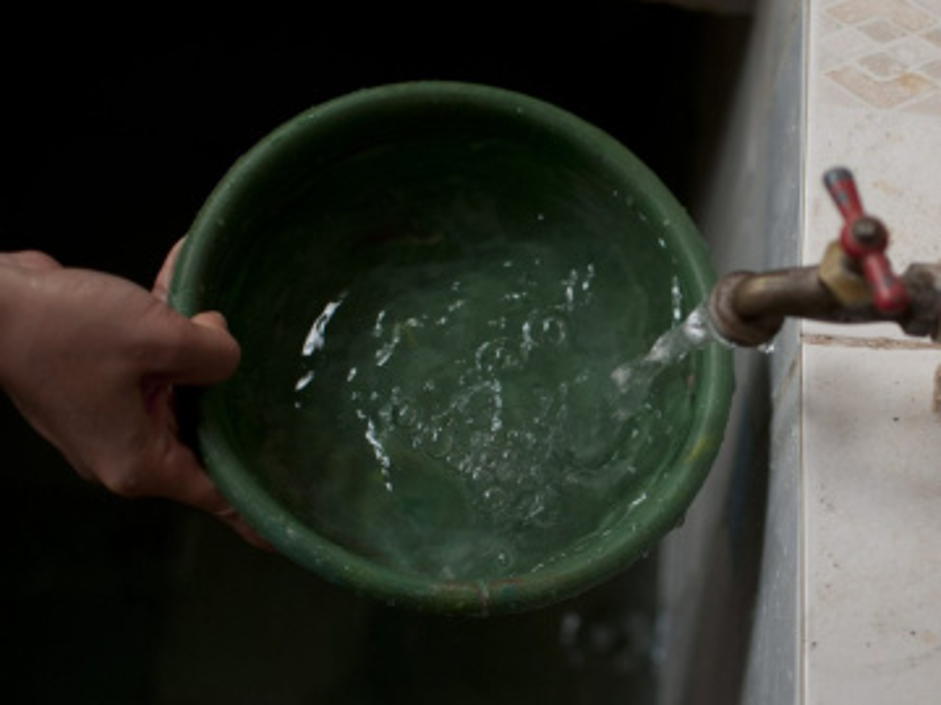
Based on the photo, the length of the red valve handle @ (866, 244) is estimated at 2.5in.
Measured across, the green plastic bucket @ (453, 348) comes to 11.7in.
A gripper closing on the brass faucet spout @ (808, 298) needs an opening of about 0.9in.
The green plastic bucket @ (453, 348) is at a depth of 40.1in.
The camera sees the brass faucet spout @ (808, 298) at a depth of 30.1in.
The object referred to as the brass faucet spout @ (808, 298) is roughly 4.0in long.
